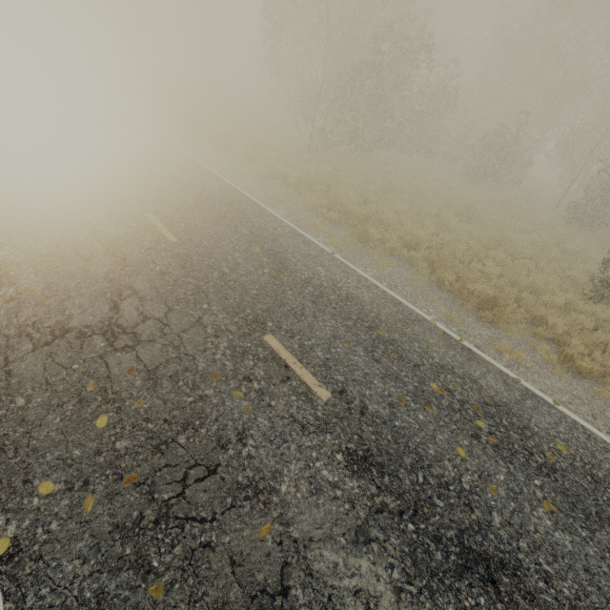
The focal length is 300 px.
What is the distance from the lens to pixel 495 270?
9.55 meters

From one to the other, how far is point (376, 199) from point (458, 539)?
12.3 metres

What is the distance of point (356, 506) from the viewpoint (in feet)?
11.2

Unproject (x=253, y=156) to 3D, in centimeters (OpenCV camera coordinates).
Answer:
(-242, -690, 1420)

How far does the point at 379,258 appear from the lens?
913 cm

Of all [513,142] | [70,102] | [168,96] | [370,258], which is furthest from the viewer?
[168,96]

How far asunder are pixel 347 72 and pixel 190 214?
1245cm

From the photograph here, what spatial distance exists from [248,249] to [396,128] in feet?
51.1

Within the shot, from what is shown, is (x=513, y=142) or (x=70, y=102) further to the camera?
(x=513, y=142)

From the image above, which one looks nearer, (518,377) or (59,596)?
(59,596)

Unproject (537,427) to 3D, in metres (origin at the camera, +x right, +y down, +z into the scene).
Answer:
(3.78, 2.00, 4.97)

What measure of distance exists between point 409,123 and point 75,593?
985 inches

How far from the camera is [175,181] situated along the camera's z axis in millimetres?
9773

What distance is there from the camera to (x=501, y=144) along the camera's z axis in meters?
19.5

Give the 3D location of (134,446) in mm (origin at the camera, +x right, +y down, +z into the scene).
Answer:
(-1935, 1610, 3469)

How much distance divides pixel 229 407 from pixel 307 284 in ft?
11.2

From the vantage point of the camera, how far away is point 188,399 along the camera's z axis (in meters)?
4.02

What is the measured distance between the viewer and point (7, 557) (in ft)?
8.64

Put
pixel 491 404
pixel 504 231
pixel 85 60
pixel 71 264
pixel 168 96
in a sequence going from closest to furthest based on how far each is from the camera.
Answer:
pixel 491 404, pixel 71 264, pixel 504 231, pixel 168 96, pixel 85 60

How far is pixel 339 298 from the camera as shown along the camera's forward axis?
6613 mm

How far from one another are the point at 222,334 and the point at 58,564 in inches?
121

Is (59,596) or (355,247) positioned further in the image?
(355,247)

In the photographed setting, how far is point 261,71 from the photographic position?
32.0 metres
